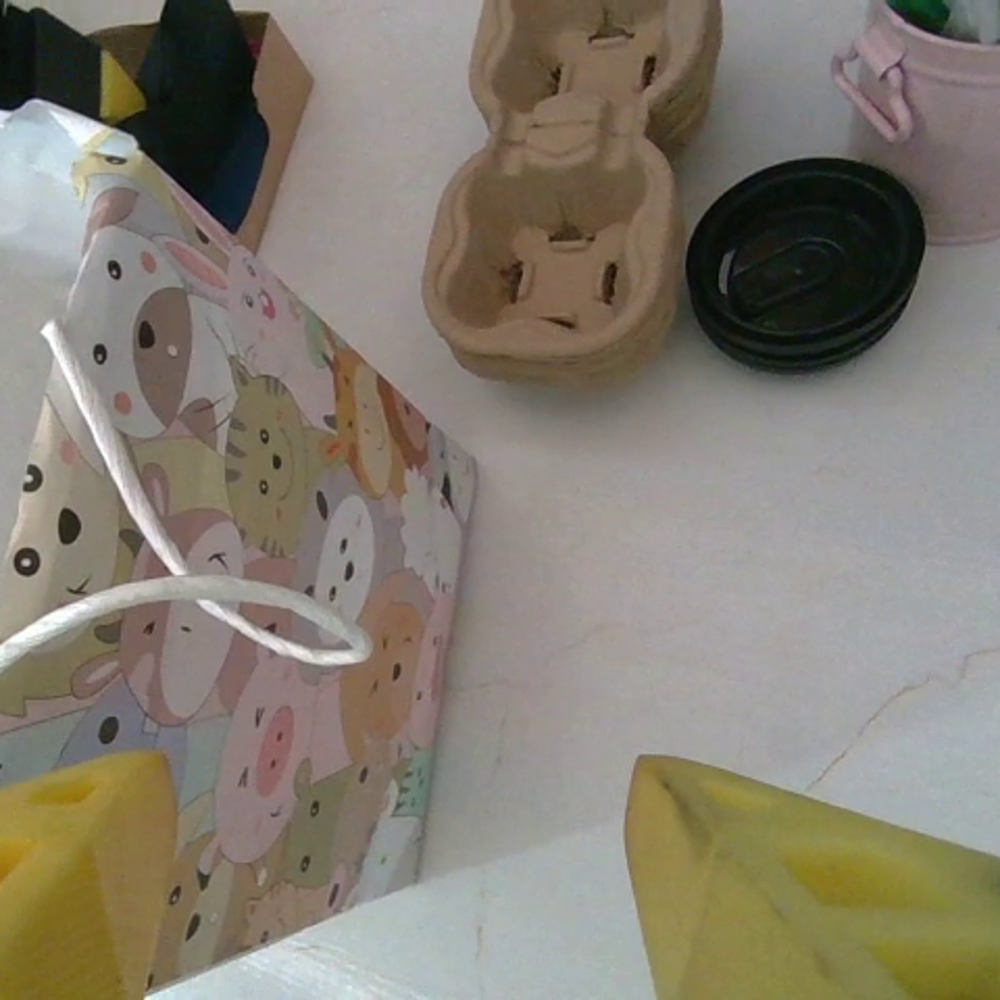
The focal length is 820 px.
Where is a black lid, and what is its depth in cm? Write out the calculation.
Location: (803, 261)
Edge pixels: (805, 161), (805, 369)
Size in the image = 369 - 161 = 208 px
True size: about 9.1 cm
Depth = focal length * true size / size in the image = 820 * 9.1 / 208 = 35.9 cm
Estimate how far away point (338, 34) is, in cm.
55.3
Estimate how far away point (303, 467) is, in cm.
25.2
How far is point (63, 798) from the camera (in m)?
0.079
